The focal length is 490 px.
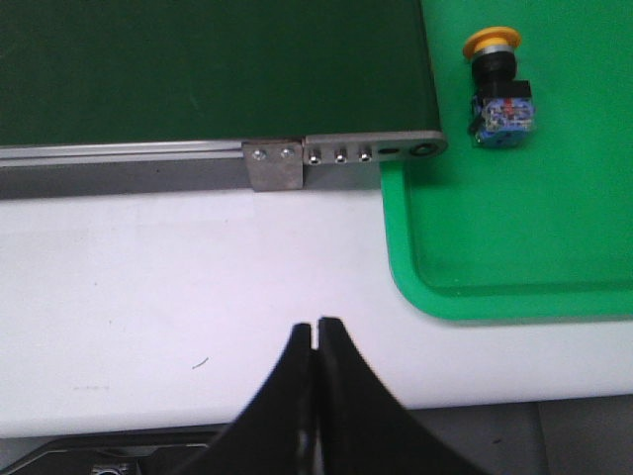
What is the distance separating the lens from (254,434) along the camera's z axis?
0.228ft

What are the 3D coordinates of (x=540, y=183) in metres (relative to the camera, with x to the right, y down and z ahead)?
(0.155, -0.029, 0.334)

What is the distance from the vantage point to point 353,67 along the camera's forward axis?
0.281 meters

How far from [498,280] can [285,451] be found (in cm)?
27.7

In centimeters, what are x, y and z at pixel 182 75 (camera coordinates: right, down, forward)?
(-7.4, -8.4, 27.5)

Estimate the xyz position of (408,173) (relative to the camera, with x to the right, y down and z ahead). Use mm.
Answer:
(65, -36, 332)

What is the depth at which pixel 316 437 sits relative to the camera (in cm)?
9.2

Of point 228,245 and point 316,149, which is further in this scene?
point 228,245

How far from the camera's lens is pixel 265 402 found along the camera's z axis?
7.9 centimetres

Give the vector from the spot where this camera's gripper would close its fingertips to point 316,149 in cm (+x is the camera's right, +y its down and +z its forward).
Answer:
(-0.1, -7.4, 15.3)

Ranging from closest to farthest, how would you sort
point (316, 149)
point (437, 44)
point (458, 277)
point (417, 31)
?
1. point (316, 149)
2. point (417, 31)
3. point (458, 277)
4. point (437, 44)

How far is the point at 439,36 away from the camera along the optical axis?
1.216 ft

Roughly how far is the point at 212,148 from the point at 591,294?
0.756ft

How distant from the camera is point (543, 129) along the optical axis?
1.139 ft

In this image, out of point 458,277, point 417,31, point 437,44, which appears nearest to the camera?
point 417,31

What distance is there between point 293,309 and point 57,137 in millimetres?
164

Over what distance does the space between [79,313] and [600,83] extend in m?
0.393

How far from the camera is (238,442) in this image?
68mm

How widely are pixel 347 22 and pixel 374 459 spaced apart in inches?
10.76

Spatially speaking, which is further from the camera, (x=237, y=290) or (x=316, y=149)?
(x=237, y=290)

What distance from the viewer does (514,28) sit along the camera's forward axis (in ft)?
1.230

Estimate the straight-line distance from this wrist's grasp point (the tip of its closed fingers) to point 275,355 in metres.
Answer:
0.186

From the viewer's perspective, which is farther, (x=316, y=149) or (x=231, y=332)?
(x=231, y=332)

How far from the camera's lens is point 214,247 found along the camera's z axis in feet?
1.035

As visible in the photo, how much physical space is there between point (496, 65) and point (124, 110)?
23.7 cm

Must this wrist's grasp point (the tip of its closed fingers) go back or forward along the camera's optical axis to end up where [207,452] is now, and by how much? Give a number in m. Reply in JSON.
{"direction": "back", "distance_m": 0.051}

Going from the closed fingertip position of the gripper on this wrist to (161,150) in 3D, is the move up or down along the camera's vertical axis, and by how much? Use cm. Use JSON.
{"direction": "up", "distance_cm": 7.3}
